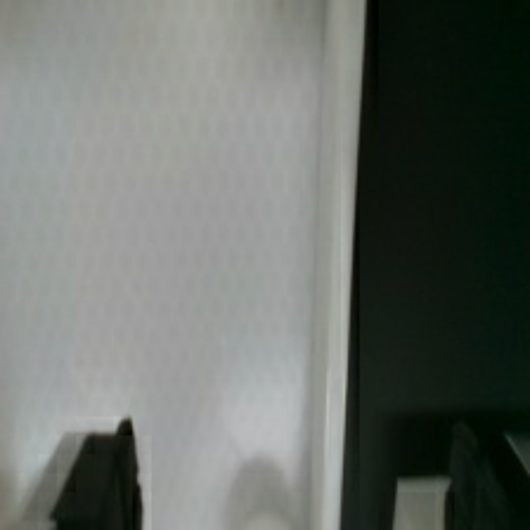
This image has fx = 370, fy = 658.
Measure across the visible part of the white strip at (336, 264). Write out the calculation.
Actual span ≈ 1.4 cm
Edge pixels: (317, 263), (350, 265)
Apparent span = √((350 − 317)² + (265 − 263)²) = 33 px
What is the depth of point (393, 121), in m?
0.148
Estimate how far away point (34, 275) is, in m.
0.149
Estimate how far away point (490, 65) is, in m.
0.146
